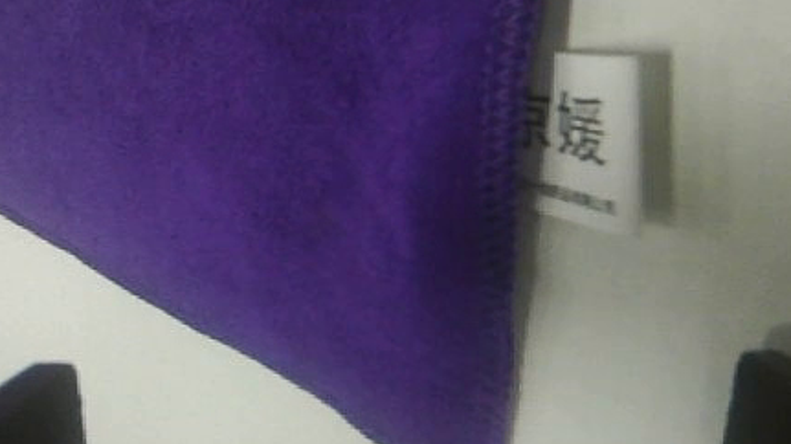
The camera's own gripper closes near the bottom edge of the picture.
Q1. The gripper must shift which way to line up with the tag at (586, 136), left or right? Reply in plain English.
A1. Looks like right.

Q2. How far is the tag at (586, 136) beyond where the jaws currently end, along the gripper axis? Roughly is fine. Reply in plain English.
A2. 0.02 m or so.

